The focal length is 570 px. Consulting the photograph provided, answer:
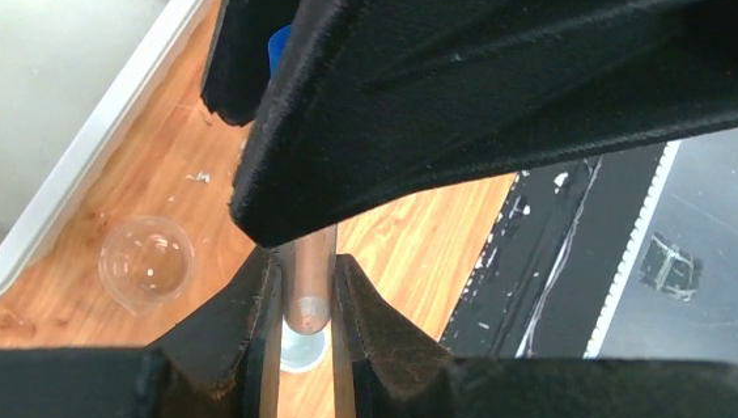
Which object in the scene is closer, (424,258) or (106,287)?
(106,287)

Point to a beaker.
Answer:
(145, 262)

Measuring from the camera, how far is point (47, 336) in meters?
0.38

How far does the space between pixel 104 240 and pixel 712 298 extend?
52.0 centimetres

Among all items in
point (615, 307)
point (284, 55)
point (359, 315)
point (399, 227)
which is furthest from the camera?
point (615, 307)

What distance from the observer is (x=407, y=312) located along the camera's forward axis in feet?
1.50

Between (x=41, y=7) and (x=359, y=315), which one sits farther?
(x=41, y=7)

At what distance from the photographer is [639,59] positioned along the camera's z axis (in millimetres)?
85

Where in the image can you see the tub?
(54, 151)

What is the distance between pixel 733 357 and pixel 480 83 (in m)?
0.57

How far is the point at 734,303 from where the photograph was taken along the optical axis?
0.54 metres

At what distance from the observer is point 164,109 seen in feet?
1.37

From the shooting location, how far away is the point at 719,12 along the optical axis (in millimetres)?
77

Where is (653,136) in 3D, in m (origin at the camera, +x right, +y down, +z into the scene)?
(0.040, -0.010, 0.083)

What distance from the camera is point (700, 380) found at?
3.5 cm

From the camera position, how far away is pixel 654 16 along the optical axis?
0.266 feet

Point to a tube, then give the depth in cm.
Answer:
[309, 295], 13.2 cm

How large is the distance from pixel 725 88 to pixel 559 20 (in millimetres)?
28

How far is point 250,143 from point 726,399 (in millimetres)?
65

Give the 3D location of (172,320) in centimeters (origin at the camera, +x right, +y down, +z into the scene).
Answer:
(-14.4, 8.1, 40.3)
